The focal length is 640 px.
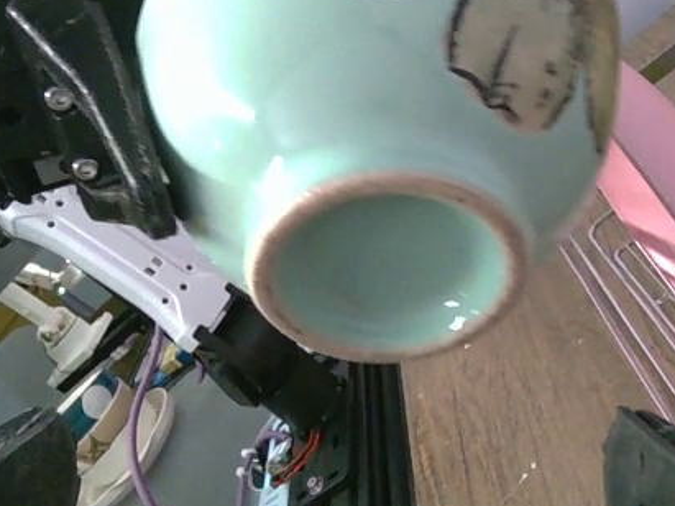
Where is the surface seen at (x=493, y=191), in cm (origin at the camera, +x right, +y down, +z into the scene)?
(2.7, -1.1, 11.0)

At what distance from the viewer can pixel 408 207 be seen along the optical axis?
0.12 metres

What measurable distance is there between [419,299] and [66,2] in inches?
4.49

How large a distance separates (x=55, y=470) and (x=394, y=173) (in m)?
0.07

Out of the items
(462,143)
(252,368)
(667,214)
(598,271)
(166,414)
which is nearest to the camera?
(462,143)

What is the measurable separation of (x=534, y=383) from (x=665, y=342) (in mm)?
92

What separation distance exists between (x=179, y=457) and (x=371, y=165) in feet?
2.50

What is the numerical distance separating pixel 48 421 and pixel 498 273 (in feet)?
0.26

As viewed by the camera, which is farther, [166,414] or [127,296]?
[166,414]

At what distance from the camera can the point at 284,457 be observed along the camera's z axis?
58.8 centimetres

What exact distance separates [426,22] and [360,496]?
44.8 centimetres

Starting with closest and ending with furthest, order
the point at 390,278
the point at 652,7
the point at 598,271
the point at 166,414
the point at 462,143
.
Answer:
the point at 462,143 → the point at 390,278 → the point at 598,271 → the point at 652,7 → the point at 166,414

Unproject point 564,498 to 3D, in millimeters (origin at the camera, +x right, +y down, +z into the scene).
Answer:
(129, 139, 371)

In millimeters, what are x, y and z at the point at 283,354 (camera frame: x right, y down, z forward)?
(-47, 86, 557)

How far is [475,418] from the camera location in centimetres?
46.6

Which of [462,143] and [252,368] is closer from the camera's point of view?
[462,143]

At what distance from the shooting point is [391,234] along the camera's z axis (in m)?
0.12

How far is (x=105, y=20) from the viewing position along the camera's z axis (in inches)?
6.04

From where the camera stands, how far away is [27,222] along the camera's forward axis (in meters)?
0.52

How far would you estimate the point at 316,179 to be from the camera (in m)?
0.11

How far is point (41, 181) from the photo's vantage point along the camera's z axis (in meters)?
0.20

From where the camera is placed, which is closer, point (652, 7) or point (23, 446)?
point (23, 446)

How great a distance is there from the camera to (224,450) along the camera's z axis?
0.72 m
